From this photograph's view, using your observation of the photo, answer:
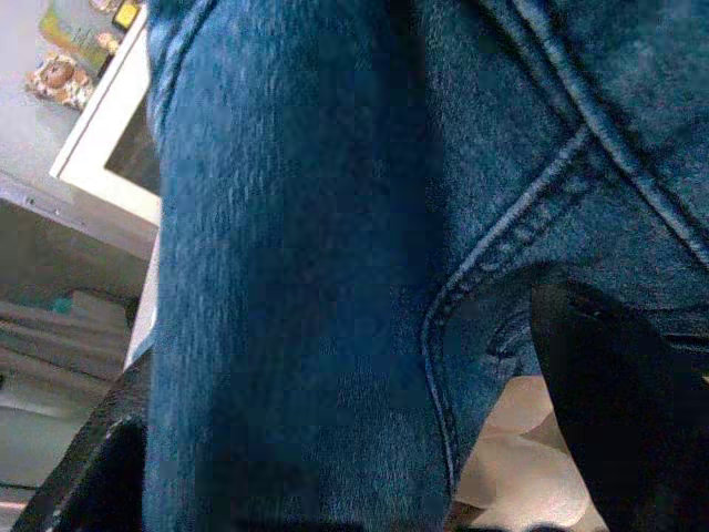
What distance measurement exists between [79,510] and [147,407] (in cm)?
1.5

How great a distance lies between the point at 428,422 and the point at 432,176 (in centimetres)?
6.1

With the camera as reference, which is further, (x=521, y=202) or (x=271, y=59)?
(x=521, y=202)

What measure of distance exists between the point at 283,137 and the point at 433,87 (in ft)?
0.10

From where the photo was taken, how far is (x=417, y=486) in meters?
0.11

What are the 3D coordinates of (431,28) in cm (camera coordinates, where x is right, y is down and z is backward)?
(1.1, -3.6, -6.8)

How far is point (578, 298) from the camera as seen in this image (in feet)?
0.28

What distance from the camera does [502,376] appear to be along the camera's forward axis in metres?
0.14

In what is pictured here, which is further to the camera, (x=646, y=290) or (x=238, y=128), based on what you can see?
(x=646, y=290)

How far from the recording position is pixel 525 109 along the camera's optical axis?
74 millimetres

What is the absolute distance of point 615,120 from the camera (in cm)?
7.1

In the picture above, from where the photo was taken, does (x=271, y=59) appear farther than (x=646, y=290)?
No

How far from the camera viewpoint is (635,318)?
3.06 inches

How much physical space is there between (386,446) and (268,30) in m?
0.08

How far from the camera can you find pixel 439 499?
0.378 feet

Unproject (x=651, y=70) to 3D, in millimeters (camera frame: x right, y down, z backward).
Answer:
(43, -29, -64)

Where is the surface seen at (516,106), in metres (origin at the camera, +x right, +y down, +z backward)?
(0.027, -0.027, -0.074)

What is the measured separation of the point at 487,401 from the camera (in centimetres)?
13.6

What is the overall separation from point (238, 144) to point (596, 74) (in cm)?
5.4

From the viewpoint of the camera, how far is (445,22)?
67 mm
